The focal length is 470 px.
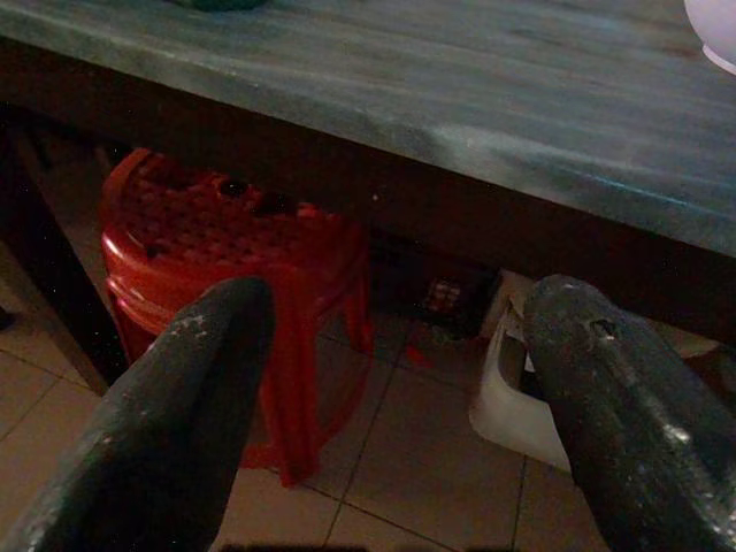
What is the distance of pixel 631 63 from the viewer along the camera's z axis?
0.831 feet

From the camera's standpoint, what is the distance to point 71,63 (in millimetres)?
235

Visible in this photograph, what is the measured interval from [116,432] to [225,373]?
0.058ft

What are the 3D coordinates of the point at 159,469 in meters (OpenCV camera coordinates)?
(-0.026, 0.024, 0.058)

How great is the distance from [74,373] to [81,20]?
0.785 meters

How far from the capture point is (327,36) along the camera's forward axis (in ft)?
0.765

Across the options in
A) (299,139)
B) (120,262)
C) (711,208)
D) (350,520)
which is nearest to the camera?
(711,208)

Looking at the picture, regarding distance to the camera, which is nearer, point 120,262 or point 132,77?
point 132,77

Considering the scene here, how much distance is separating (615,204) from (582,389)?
0.432 ft

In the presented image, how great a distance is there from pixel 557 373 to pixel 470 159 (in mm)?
125

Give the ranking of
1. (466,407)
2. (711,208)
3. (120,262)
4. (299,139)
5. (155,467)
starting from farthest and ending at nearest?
1. (466,407)
2. (120,262)
3. (299,139)
4. (711,208)
5. (155,467)

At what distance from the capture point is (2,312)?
86.4cm

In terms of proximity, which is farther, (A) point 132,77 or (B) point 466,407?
(B) point 466,407

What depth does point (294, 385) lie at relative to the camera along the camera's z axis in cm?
55.9

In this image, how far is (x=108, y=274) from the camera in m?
0.484

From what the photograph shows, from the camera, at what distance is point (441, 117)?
0.193 meters

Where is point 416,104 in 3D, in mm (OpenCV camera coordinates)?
(19, -72, 198)

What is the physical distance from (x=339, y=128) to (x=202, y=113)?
78 millimetres

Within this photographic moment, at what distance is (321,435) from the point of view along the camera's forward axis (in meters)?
0.714

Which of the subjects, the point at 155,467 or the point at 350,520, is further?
the point at 350,520

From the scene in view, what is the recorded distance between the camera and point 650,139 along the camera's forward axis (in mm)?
200

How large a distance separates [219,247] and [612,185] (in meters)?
0.368

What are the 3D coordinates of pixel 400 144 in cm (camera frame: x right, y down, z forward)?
(1.2, -5.5, 19.7)
